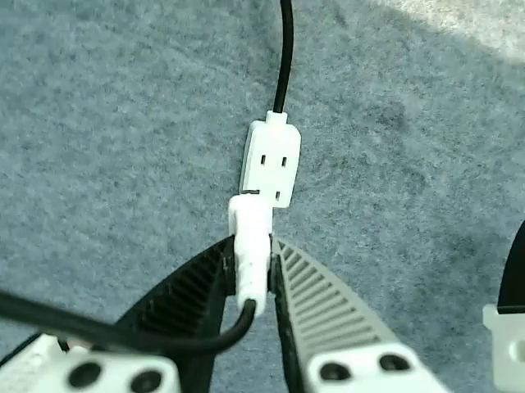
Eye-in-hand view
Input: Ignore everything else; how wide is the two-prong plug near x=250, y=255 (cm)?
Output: The breadth of the two-prong plug near x=250, y=255 is about 1.2 centimetres.
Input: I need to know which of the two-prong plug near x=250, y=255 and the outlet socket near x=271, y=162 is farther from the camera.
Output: Of the two-prong plug near x=250, y=255 and the outlet socket near x=271, y=162, the more remote from the camera is the outlet socket.
